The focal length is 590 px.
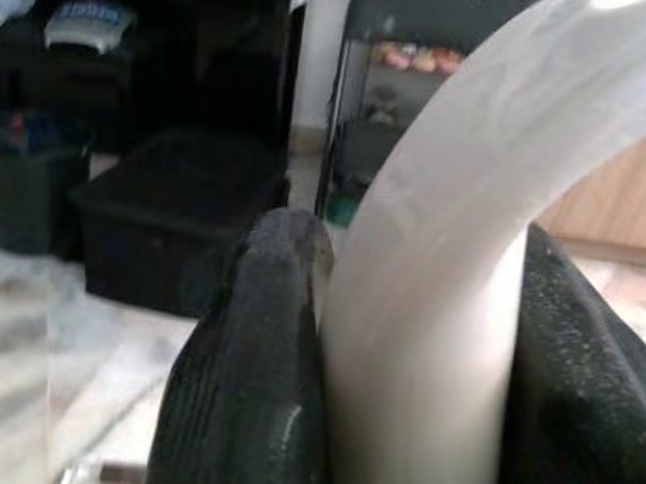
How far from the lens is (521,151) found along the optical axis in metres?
0.064

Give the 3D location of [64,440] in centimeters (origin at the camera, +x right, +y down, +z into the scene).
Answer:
(-39.9, 30.5, 88.4)

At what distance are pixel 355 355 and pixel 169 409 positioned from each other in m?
0.021

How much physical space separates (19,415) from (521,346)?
101.3cm

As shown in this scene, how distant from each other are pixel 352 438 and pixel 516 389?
1.9cm

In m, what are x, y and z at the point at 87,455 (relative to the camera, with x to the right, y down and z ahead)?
(-0.357, 0.323, 0.870)

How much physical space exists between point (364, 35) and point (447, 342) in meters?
1.138

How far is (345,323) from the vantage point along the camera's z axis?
6.3 cm

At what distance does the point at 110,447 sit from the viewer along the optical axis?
0.886 metres

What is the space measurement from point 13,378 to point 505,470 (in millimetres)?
1061

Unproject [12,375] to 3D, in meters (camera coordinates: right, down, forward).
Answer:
(-0.523, 0.224, 0.961)

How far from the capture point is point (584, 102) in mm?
63

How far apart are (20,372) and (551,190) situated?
1074mm

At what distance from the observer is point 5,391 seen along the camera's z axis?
934mm

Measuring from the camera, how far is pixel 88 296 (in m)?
1.143

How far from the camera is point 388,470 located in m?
0.061

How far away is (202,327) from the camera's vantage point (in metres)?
0.068

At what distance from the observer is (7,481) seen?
82.3cm
